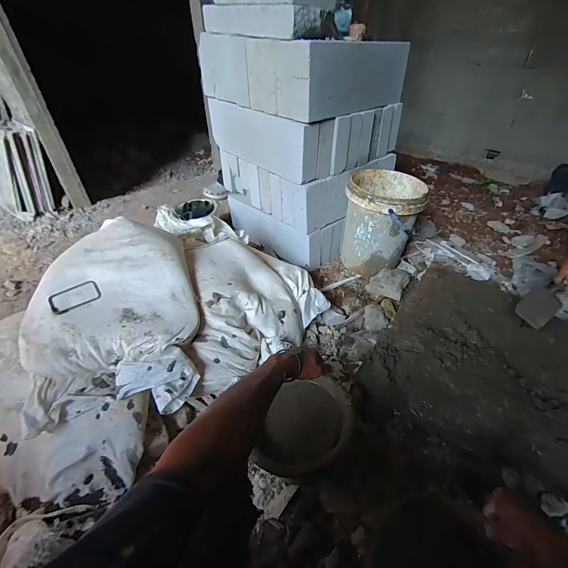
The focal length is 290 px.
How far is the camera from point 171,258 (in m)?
0.831

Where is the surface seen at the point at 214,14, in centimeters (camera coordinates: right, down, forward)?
(-22.7, -90.7, 101.5)

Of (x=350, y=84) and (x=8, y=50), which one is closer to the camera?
(x=350, y=84)

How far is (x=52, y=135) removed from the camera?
153.9 centimetres

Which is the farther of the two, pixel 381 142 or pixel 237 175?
pixel 237 175

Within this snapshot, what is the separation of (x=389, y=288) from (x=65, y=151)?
1.772 meters

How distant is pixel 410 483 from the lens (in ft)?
2.175

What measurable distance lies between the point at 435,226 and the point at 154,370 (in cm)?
152.9

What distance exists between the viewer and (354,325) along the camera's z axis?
1.063m

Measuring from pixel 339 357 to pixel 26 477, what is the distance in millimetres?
792

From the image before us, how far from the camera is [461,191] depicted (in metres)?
2.153

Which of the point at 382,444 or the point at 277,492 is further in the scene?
the point at 382,444

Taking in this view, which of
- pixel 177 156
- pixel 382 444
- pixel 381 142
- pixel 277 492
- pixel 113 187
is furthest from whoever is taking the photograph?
pixel 177 156

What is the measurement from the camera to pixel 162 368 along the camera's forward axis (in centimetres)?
66.8

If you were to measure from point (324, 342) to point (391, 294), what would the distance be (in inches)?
13.25

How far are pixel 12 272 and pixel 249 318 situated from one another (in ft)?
3.918

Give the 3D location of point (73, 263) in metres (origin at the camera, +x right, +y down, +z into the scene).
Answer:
(-0.536, -0.051, 0.790)

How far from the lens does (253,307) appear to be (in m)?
0.859

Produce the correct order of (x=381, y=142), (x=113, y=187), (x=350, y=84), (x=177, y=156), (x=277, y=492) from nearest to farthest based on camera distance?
1. (x=277, y=492)
2. (x=350, y=84)
3. (x=381, y=142)
4. (x=113, y=187)
5. (x=177, y=156)

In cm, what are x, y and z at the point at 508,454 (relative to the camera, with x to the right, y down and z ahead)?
(54.8, 41.6, 65.5)

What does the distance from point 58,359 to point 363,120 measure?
1.190 m

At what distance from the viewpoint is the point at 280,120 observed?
39.64 inches

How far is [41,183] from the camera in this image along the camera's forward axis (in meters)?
1.602
